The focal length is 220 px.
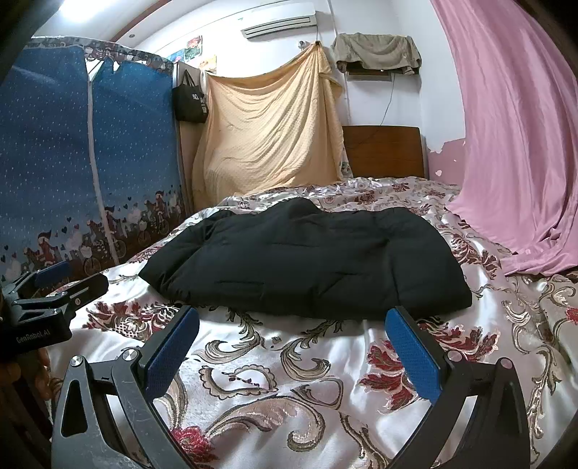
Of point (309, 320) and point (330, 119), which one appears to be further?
point (330, 119)

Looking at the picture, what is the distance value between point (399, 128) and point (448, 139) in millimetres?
522

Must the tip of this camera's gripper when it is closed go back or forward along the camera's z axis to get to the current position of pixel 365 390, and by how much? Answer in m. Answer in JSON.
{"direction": "forward", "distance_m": 0.035}

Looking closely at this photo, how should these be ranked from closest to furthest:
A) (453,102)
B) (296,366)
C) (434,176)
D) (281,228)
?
1. (296,366)
2. (281,228)
3. (453,102)
4. (434,176)

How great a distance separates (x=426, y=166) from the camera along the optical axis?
1.636 metres

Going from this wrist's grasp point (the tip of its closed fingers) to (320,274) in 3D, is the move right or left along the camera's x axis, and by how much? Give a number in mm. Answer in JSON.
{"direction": "right", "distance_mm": 35}

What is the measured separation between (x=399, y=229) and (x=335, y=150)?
62.59 inches

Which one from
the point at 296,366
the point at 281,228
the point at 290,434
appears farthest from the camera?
the point at 281,228

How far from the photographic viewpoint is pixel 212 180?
147.7 cm

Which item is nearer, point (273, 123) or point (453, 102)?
point (453, 102)

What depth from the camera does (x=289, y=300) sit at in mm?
268

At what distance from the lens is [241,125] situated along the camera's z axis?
5.230 ft

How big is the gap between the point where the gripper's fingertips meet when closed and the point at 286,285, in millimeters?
139

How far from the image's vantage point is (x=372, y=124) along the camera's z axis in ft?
5.467

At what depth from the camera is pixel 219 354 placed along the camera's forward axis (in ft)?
0.722

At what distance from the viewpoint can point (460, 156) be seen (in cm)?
105.6

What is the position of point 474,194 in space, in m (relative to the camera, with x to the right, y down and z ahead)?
(0.745, -0.202, 0.647)

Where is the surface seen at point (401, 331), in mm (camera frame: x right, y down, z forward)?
(54, 42, 92)

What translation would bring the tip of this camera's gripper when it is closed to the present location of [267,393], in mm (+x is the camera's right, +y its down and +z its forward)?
(-16, 67, 0)

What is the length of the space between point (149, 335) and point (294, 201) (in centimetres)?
34.6

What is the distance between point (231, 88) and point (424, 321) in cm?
216.4

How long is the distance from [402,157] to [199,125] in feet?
5.708

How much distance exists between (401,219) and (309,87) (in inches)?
67.21

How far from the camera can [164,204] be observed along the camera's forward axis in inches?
46.81

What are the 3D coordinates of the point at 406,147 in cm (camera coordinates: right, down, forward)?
(101.8, -85.3, 161.1)

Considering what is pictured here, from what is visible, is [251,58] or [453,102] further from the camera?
[251,58]

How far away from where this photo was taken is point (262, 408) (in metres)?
0.106
